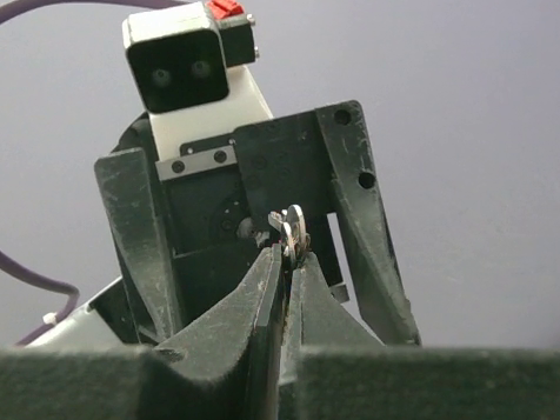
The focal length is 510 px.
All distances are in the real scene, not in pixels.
(1) how far away is the spot at pixel <504, 224> from the spot at pixel <279, 201>
Solution: Around 613 mm
(2) how far away is the spot at pixel <218, 298> from the spot at pixel <451, 228>
Solution: Around 580 mm
(3) how far away is the spot at pixel <557, 92> from the spot at pixel <85, 175>
Solution: Around 684 mm
(4) Does the gap between the lens and the spot at pixel <557, 92> exceed 1000 mm?
Solution: No
(5) I want to know how far the spot at pixel <218, 298> is from the camera.
Solution: Around 232 mm
(6) I'd like the distance from the camera to the spot at pixel <451, 228>.
Solution: Around 739 mm
(7) Depth-wise, which is further back, the spot at pixel <279, 201> or the spot at pixel <85, 175>?
Solution: The spot at pixel <85, 175>
(8) Please report the distance between the lens and the spot at pixel <504, 224>.
Solution: Around 749 mm
